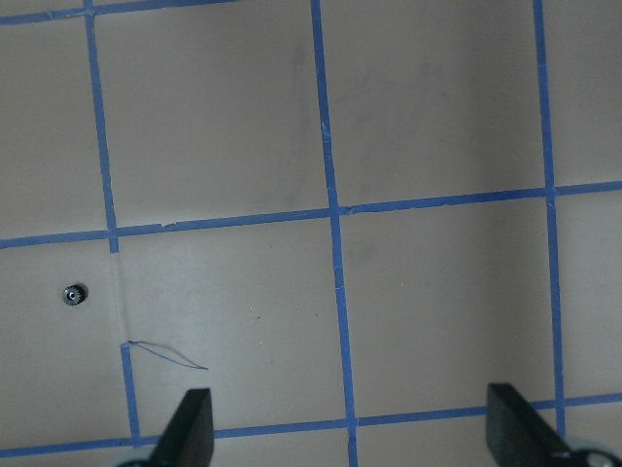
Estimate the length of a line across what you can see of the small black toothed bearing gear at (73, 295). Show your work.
True size ≈ 2.5 cm
Opposite edges: (62, 295), (86, 295)
Apparent size = 86 - 62 = 24 px
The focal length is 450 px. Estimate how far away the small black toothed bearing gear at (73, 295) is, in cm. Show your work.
Distance = focal length · true size / apparent size = 450 · 2.5 / 24 = 46.9 cm
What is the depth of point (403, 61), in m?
0.489
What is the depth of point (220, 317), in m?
0.509
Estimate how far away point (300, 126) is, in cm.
49.5
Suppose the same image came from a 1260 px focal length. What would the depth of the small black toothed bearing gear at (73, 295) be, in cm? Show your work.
Distance = focal length · true size / apparent size = 1260 · 2.5 / 24 = 131.2 cm
